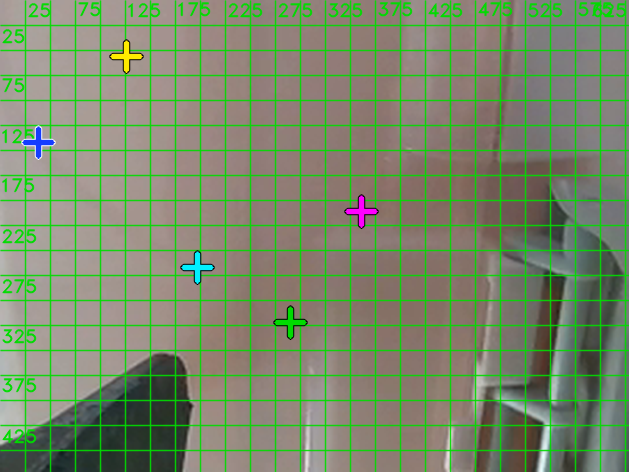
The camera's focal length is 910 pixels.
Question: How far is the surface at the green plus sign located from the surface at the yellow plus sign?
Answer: About 2.0 inches.

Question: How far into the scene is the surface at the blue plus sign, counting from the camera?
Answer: About 5.9 inches.

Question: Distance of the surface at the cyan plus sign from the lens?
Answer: About 6.1 inches.

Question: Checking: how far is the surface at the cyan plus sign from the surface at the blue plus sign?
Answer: About 1.3 inches.

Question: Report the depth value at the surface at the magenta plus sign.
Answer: About 5.7 inches.

